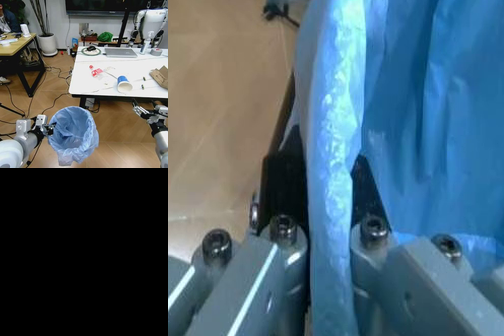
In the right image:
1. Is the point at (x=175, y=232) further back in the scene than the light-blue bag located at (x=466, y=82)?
Yep.
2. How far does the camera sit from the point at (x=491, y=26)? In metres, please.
Approximately 0.184 metres.
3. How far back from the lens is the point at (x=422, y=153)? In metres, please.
Approximately 0.221 metres.
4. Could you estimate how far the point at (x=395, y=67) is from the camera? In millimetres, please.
Approximately 197 millimetres.
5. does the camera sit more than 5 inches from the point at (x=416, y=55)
Yep.
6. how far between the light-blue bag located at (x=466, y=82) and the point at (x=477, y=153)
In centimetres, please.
Approximately 3.7 centimetres.
